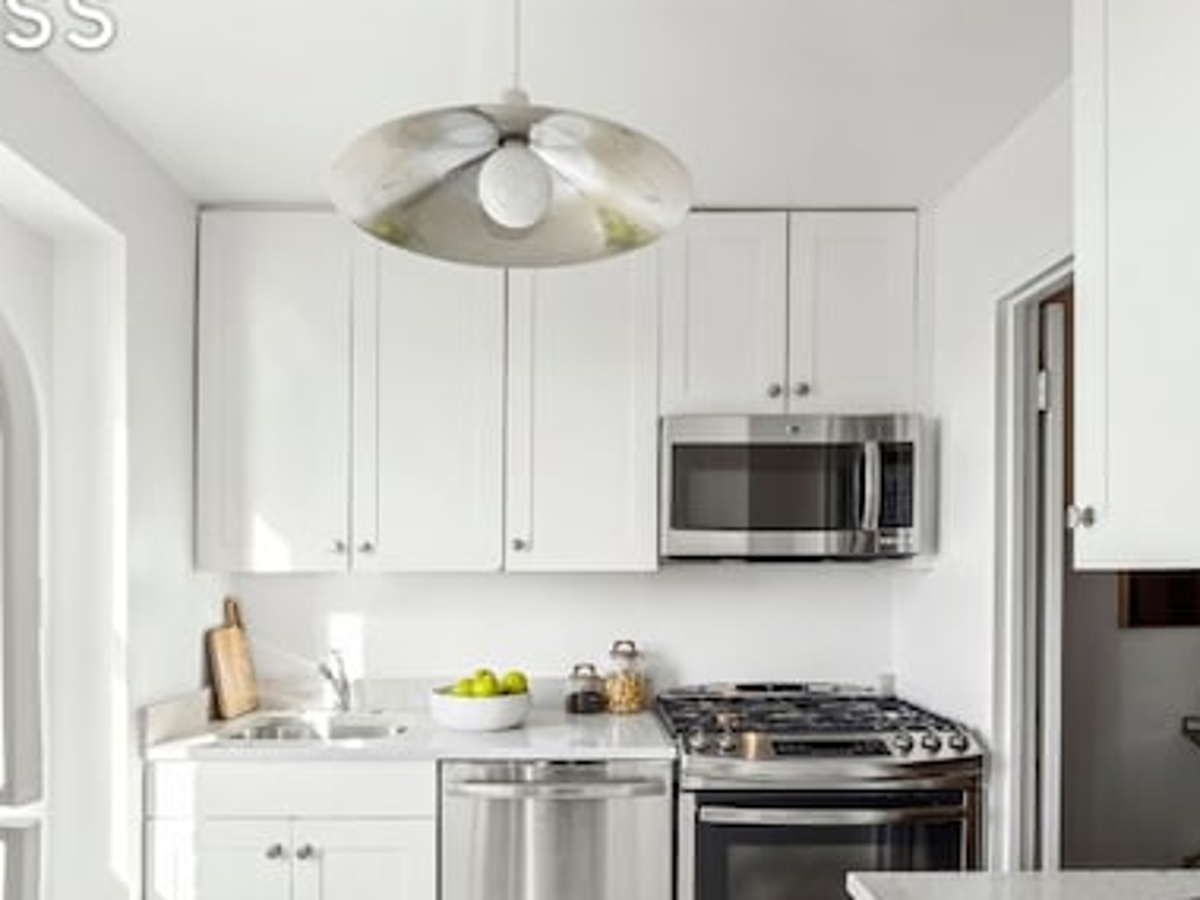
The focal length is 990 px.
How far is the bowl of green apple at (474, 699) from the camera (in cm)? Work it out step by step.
Edge pixels: (429, 700), (531, 699)
Actual size ≈ 28.8 cm
Size in the image = √((531 − 429)² + (700 − 699)²) = 102 px
Distance = focal length × actual size ÷ size in the image = 990 × 28.8 ÷ 102 = 279.5 cm
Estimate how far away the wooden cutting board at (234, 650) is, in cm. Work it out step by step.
Edge pixels: (223, 598), (243, 716)
Actual size ≈ 36.3 cm
Size in the image = √((243 − 223)² + (716 − 598)²) = 120 px
Distance = focal length × actual size ÷ size in the image = 990 × 36.3 ÷ 120 = 299.5 cm
